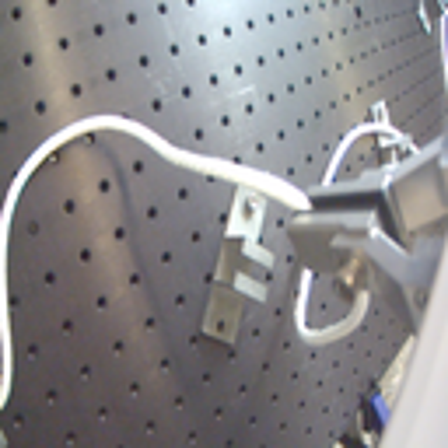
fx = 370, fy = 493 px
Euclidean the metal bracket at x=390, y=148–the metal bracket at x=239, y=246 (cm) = 22.7
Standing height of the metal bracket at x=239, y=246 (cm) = 2.9
